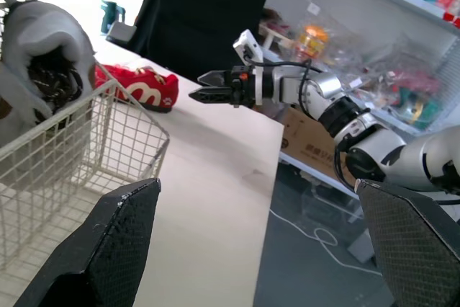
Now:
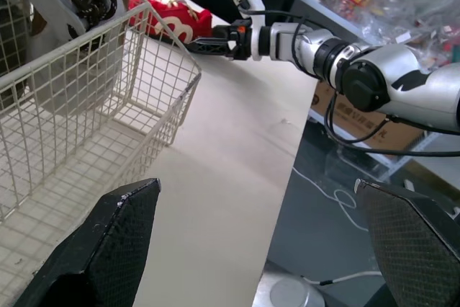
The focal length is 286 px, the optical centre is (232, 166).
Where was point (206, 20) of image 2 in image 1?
[173, 83]
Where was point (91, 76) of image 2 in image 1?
[59, 153]
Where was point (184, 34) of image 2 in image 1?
[153, 97]
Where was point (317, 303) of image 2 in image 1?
out of view
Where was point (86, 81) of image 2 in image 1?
[53, 159]
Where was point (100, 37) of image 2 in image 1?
[67, 118]
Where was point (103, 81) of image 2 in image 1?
[70, 156]
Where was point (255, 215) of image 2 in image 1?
[236, 274]
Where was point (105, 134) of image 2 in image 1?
[74, 206]
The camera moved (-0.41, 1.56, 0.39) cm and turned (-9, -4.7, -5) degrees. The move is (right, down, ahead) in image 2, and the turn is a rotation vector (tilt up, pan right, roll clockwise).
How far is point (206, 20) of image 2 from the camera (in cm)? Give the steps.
Same point in image 1: (173, 83)
Lens distortion: small
With the camera's turn undone = (173, 83) rotated by (9, 4.7, 5) degrees = (204, 29)
Parallax in y = 29 - 20 = 9 px, too small to triangulate
Depth by eye: about 48.8 cm
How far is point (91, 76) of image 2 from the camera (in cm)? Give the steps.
Same point in image 1: (59, 153)
Lens distortion: small
With the camera's turn undone = (59, 153) rotated by (9, 4.7, 5) degrees = (90, 95)
Parallax in y = 95 - 76 = 19 px
Pixels from centre = 95 - 166 = -71 px
Depth = (focal length * move down - pixels from centre * move ahead) / parallax = (286 * 1.56 - (-71) * 0.39) / 19 = (446.16 - (-27.69)) / 19 = 473.85 / 19 = 24.9 cm
